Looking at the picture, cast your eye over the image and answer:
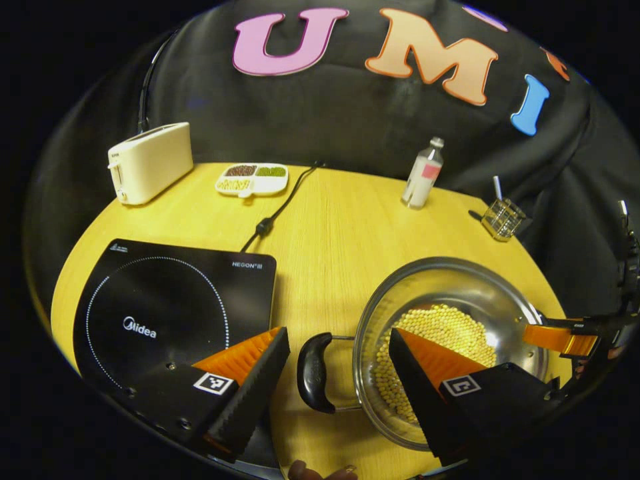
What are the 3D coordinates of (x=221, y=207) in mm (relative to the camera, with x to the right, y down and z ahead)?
(-194, -73, 380)

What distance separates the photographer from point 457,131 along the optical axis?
16.89 inches

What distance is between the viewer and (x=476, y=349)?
0.609 feet

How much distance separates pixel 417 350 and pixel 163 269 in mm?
258

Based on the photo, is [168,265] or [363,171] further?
[363,171]

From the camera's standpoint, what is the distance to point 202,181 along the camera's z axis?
0.451 m

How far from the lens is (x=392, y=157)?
537mm

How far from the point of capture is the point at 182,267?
0.200 metres

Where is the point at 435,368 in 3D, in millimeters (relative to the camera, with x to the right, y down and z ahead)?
(61, 80, 84)

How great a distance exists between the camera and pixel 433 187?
59.3cm

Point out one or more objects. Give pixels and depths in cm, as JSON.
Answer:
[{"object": "flat black induction cooktop", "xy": [168, 307], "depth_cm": 16.0}, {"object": "light wooden table", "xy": [328, 227], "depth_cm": 37.6}]

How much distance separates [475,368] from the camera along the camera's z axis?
0.071 meters

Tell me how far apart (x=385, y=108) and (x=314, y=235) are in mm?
417

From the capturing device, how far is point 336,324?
0.766ft

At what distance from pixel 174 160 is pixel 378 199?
51.1 centimetres

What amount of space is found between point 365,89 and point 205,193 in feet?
1.540

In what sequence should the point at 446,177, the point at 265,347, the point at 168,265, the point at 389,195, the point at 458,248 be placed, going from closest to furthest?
the point at 265,347 < the point at 168,265 < the point at 458,248 < the point at 389,195 < the point at 446,177

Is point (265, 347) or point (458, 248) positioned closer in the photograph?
point (265, 347)
